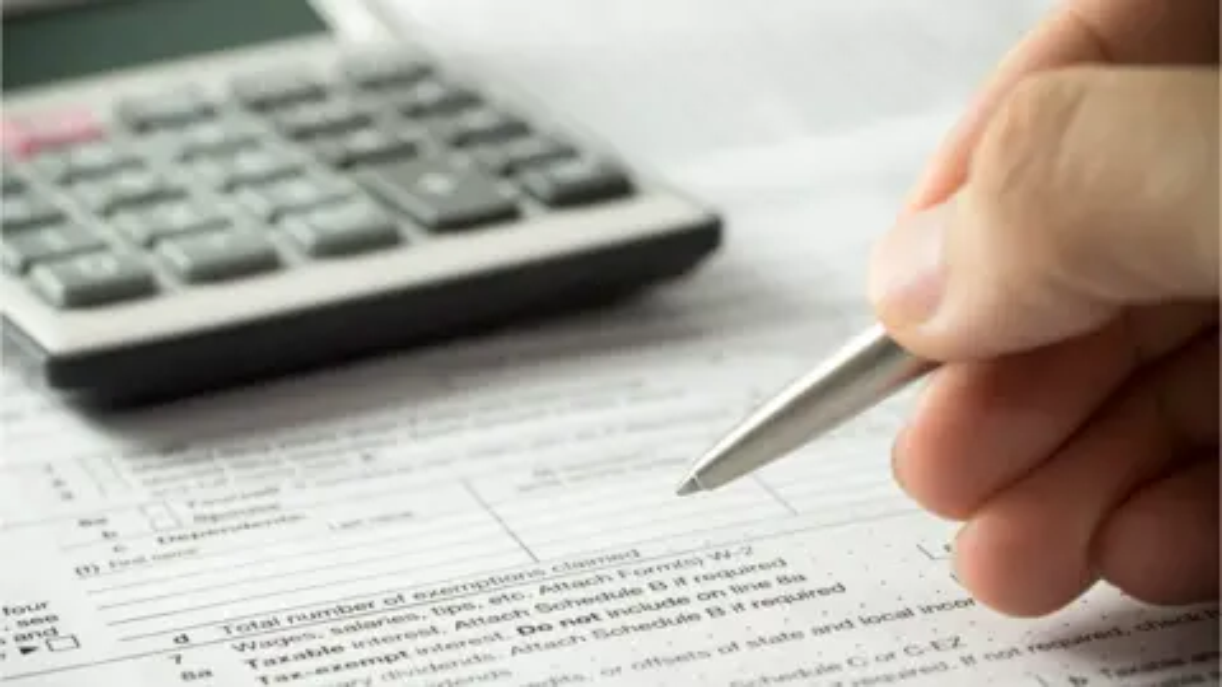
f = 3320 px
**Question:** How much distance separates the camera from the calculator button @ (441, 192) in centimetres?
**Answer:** 45.0 cm

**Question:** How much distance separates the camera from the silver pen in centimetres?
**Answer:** 34.5 cm

